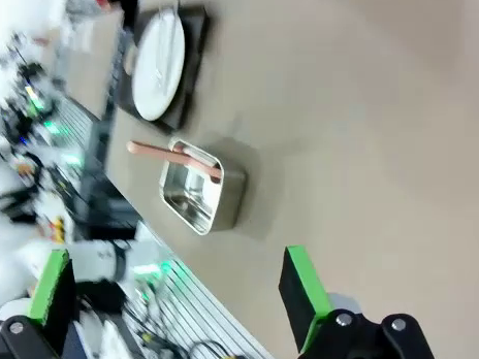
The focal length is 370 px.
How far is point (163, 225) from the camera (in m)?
0.809
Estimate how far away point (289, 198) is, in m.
0.510
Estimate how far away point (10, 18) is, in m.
3.936
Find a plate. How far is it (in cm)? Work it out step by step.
Position in the image: (159, 61)
Edge pixels: (147, 119), (170, 11)
Apparent size = √((170 − 147)² + (119 − 11)²) = 110 px
Physical size ≈ 26.7 cm
Depth = focal length × physical size ÷ apparent size = 370 × 26.7 ÷ 110 = 89.8 cm
